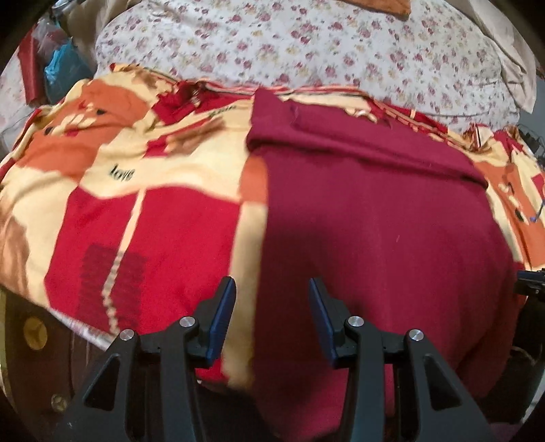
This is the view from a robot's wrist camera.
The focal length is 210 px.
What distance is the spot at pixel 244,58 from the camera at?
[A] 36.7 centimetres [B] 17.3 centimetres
[A] 36.7 centimetres
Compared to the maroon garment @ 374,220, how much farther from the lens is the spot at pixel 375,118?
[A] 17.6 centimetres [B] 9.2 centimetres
[A] 17.6 centimetres
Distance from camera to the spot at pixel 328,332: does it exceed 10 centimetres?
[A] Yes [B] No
[B] No
